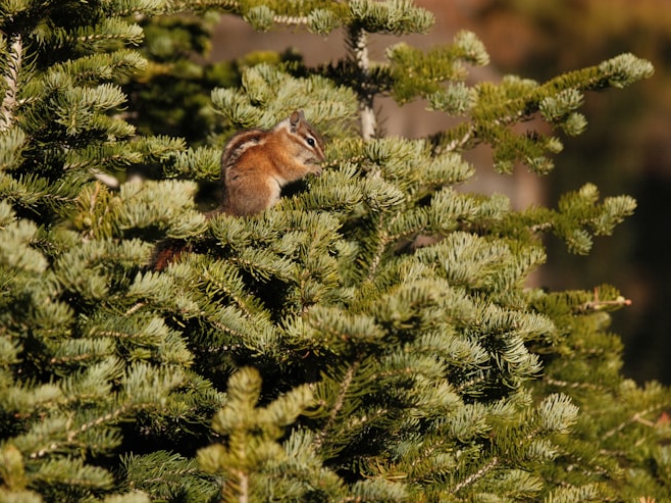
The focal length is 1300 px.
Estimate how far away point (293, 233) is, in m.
0.858
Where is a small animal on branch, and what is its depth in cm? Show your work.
Location: (257, 173)
Edge pixels: (151, 265), (312, 127)
Size in pixels = sqrt((312 - 151)^2 + (265 - 127)^2) = 212 px
Real size: about 16.0 cm
Distance = focal length * real size / size in pixels = 1300 * 16.0 / 212 = 98.1 cm
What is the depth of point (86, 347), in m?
0.763
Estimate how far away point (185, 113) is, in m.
1.278
